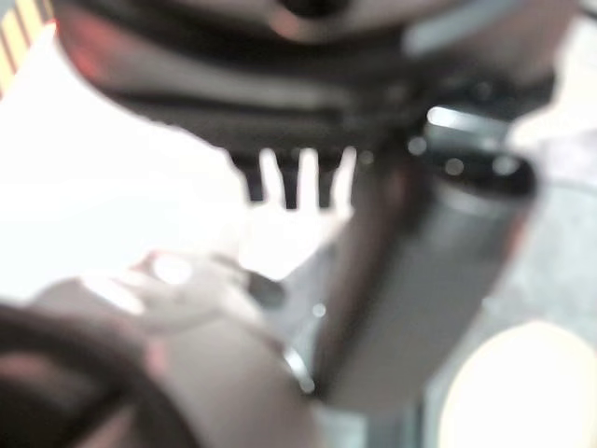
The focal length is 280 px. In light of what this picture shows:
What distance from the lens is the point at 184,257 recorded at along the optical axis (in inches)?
4.38

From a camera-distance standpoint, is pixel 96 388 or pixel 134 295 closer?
pixel 96 388

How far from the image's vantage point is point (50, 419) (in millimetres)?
65

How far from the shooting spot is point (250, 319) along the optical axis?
0.10 m

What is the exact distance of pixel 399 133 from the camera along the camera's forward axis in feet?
0.18

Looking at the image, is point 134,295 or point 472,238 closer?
point 472,238

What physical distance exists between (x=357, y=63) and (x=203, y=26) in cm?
2.4

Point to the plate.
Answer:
(522,388)

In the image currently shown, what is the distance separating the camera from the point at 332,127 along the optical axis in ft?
0.19

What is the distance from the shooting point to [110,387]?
0.05 meters

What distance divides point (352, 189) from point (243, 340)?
5.5 centimetres

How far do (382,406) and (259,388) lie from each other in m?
0.05

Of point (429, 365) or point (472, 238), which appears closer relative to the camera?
point (472, 238)

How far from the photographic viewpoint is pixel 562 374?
248 millimetres

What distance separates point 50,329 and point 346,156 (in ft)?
0.29

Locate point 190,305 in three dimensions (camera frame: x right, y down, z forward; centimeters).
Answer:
(-3.6, 2.0, 8.4)

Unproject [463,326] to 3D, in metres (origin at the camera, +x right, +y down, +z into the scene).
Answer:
(0.036, 0.021, 0.068)

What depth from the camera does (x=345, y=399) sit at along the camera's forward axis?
0.10 metres
